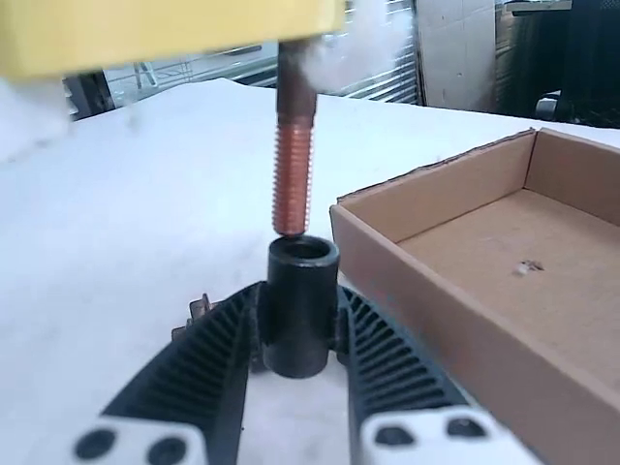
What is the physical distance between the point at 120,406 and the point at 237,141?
396 millimetres

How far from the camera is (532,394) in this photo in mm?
146

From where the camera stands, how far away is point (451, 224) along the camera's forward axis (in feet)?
0.88

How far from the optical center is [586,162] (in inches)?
10.11

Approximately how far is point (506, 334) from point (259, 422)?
97 millimetres

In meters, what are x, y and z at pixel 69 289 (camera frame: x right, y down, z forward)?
(-0.145, 0.033, 0.254)

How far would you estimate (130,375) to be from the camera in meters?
0.20

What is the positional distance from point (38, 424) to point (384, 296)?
0.509ft

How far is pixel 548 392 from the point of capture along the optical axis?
0.458 feet

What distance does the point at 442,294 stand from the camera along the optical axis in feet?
0.55

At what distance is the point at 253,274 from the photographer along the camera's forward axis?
0.25 meters

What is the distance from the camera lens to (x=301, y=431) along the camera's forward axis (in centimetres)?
16.4

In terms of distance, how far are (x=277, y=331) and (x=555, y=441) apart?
10.0 centimetres

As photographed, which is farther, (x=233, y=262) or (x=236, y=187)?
(x=236, y=187)

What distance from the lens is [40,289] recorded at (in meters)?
0.26

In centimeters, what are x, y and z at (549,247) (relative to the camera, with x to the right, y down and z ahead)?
(12.9, 0.8, 24.5)

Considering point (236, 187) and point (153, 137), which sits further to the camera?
point (153, 137)

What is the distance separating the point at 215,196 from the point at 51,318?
149mm

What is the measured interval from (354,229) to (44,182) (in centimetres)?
33.3

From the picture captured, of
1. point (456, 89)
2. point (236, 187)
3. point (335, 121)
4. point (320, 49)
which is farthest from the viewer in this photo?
point (456, 89)

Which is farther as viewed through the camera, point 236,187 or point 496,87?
point 496,87

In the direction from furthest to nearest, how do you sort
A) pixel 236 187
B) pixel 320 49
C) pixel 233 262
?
pixel 236 187 > pixel 233 262 > pixel 320 49

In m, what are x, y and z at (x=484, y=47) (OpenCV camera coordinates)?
(0.529, -0.587, 1.394)
